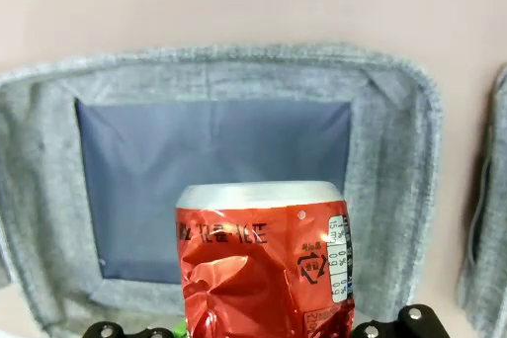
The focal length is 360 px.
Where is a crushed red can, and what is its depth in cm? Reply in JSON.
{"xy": [265, 247], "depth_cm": 9.1}
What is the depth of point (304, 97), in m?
0.238
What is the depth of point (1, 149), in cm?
21.5
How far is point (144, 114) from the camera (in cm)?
25.6
